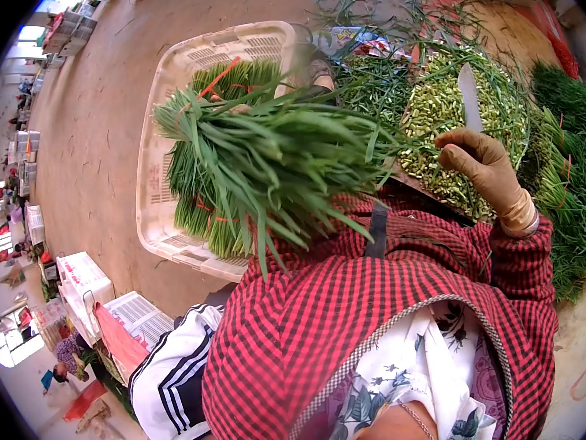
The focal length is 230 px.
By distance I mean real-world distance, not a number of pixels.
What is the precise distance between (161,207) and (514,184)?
0.912 m

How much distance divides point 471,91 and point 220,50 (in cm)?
71.2

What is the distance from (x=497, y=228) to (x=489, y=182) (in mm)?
97

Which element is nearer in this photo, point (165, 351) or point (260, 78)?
point (165, 351)

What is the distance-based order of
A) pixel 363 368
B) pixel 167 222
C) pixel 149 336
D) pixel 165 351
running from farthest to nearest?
pixel 149 336, pixel 167 222, pixel 165 351, pixel 363 368

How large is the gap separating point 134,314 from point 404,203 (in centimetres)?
153.0

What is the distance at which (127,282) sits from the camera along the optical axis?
1.340 metres

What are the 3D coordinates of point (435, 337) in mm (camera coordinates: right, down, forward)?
(132, 111, 158)

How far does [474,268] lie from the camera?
0.273 metres

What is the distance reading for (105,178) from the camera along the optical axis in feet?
4.084

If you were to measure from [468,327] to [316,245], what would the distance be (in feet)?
0.991

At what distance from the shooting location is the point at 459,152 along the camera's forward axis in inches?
7.89

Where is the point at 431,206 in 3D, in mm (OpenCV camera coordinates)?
(364, -37, 510)

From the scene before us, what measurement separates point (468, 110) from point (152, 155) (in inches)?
35.27

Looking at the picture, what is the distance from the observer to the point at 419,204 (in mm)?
492

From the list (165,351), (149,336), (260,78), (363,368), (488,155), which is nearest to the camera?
(363,368)

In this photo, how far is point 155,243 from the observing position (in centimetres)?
64.3

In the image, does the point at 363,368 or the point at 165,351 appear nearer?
the point at 363,368

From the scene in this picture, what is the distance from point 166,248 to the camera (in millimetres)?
620

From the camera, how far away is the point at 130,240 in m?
1.223

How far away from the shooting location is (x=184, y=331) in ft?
1.404

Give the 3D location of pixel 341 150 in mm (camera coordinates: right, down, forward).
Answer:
(47, -68, 210)

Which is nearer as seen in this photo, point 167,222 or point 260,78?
point 260,78
